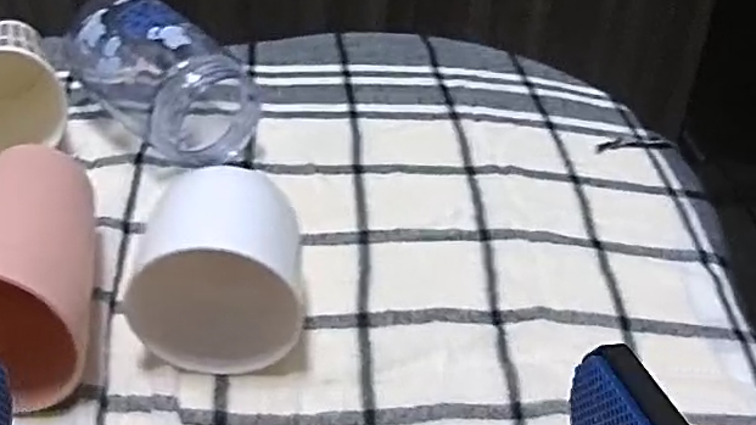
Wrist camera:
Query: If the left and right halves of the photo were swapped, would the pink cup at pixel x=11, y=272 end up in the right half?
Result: Yes.
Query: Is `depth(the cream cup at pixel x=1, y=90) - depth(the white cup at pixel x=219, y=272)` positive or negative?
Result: Positive.
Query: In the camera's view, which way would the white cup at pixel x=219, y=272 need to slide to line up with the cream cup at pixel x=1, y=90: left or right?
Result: Left.
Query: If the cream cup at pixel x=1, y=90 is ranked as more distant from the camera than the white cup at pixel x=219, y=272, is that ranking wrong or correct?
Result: Correct.
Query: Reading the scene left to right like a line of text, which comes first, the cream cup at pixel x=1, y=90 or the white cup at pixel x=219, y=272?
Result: The cream cup.
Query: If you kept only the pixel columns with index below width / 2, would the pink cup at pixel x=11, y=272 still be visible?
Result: Yes.
